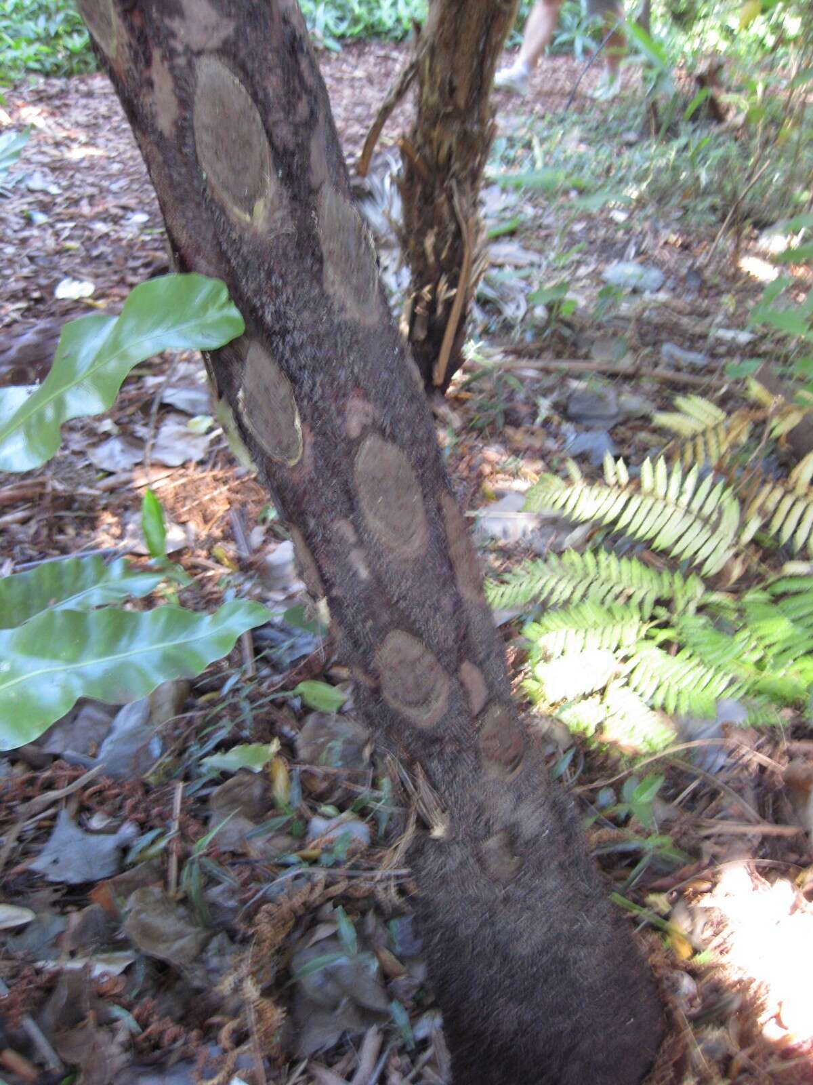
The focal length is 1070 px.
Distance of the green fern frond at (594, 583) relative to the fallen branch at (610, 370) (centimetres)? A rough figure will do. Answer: I'd say 48 cm.
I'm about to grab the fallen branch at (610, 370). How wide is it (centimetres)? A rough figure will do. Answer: Best guess: 2 cm.
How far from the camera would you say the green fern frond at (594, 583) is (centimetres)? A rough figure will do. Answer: It's 115 cm away.
